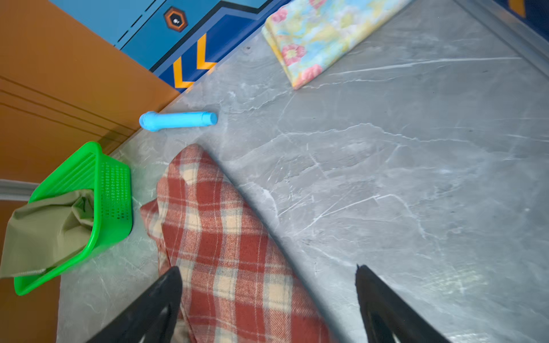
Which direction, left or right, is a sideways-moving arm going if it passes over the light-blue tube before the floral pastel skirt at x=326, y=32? right
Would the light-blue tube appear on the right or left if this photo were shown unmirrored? left
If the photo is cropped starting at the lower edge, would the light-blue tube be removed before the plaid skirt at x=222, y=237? no
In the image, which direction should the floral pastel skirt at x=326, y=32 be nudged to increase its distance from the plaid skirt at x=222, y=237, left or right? right
